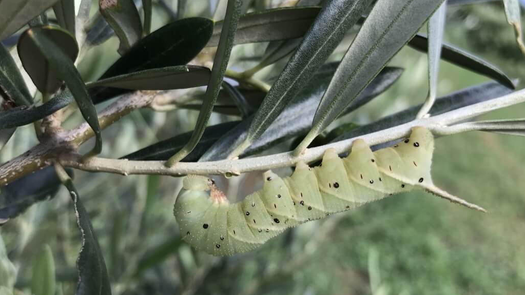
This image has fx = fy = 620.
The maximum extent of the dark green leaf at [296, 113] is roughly 6.0 centimetres.
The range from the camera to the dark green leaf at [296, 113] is 17.2 centimetres.
